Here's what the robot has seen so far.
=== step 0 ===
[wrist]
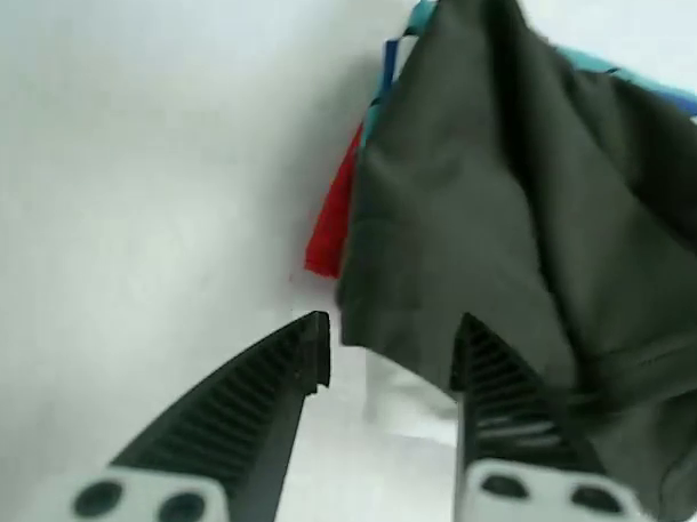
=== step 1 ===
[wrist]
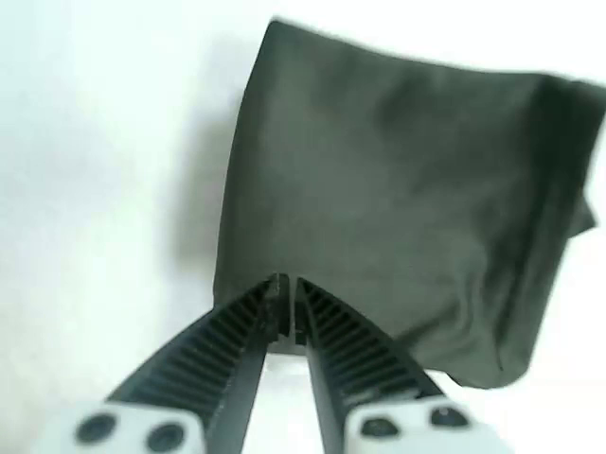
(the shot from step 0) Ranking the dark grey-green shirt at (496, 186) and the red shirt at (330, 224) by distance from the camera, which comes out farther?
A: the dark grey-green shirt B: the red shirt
B
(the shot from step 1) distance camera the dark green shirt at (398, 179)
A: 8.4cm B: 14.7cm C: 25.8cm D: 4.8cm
C
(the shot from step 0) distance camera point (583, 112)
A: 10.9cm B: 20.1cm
B
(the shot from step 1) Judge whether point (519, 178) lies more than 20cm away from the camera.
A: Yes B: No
A
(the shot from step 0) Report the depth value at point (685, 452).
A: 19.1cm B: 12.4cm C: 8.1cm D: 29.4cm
A
